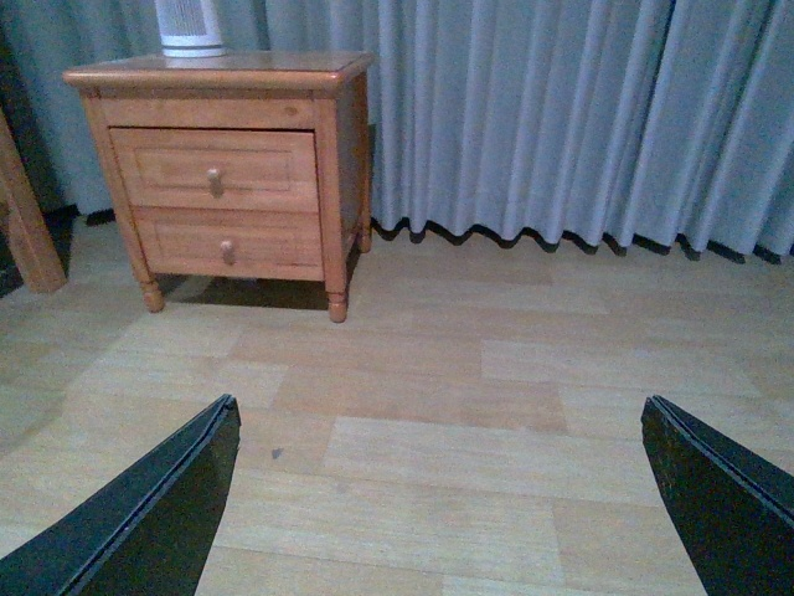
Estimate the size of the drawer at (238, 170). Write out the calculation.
Actual span ≈ 35.3 cm
Opposite edges: (121, 168), (316, 172)
Apparent span = √((316 - 121)² + (172 - 168)²) = 195 px
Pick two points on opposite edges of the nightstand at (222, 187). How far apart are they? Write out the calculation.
Actual span ≈ 49.5 cm
Opposite edges: (109, 187), (369, 187)
Apparent span = 369 - 109 = 260 px
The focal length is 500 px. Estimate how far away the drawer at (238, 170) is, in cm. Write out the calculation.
Distance = focal length · actual span / apparent span = 500 · 35.3 / 195 = 90.5 cm
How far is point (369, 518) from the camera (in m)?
0.675
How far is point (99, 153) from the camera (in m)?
0.858
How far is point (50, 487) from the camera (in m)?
0.709
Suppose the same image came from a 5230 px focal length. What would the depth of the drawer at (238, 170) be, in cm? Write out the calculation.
Distance = focal length · actual span / apparent span = 5230 · 35.3 / 195 = 946.8 cm
